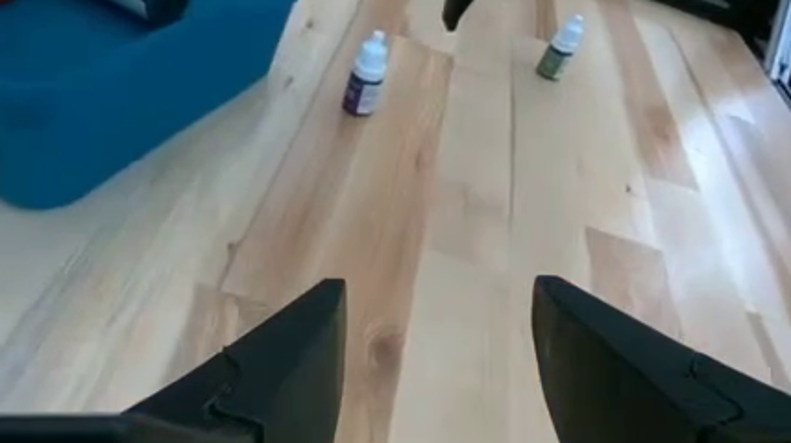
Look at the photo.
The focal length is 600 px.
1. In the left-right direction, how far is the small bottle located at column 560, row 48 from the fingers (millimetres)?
113 millimetres right
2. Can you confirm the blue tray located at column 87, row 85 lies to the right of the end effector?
no
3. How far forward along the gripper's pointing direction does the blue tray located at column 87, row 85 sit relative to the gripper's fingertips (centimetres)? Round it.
11 centimetres
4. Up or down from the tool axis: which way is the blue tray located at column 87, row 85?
up
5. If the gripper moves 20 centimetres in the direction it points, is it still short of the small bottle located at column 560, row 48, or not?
yes
